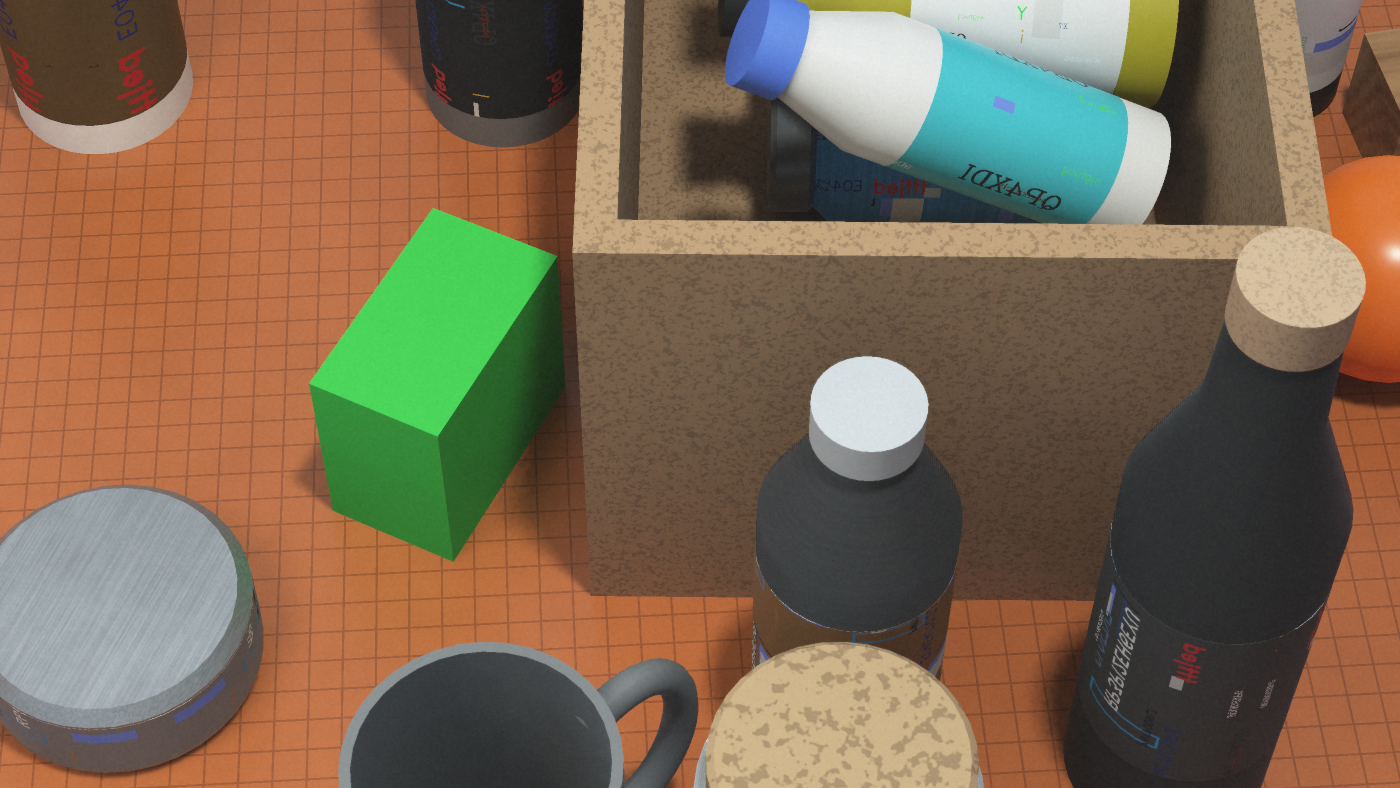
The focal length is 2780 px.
Which is the far one, the bottle at (858, 524) or the block at (440, 383)?
=> The block
For this image, determine the depth of the surface at (561, 515). Measure in inches.
=> 34.8in
Quick one: depth of the surface at (836, 330) in inches?
=> 29.7in
